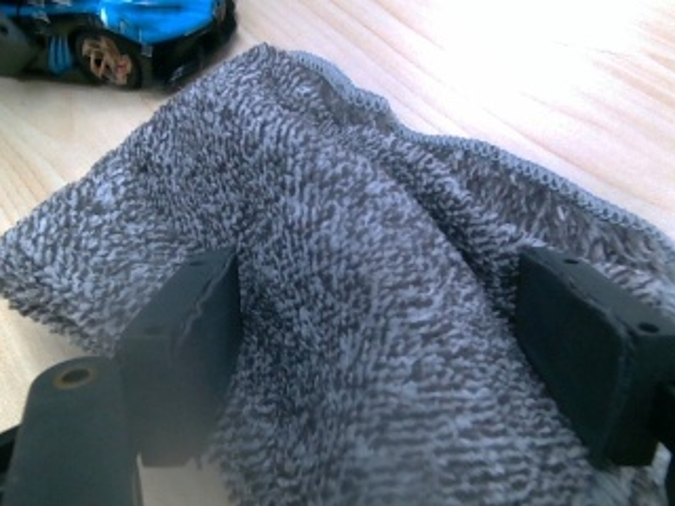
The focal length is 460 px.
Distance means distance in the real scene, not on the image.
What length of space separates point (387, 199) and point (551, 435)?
0.05 m

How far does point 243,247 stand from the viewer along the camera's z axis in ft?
0.32

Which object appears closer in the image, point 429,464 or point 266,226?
point 429,464

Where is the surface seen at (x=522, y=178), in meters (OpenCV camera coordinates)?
(0.047, -0.019, 0.116)

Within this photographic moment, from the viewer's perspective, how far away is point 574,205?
0.11 meters

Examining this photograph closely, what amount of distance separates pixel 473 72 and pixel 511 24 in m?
0.04

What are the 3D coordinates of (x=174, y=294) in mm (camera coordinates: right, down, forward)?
(-27, 7, 75)

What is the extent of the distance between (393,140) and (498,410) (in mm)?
77

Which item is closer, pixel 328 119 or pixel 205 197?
pixel 205 197

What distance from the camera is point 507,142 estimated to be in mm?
148

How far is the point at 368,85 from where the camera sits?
16.4 cm

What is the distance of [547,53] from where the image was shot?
0.561 feet

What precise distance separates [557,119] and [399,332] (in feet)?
0.37

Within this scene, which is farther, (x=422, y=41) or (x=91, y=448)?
(x=422, y=41)

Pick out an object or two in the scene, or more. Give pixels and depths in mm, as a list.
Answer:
- cloth (368, 317): 81 mm

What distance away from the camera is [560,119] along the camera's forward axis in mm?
153

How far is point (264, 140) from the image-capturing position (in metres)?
0.10

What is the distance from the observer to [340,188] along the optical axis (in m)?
0.09
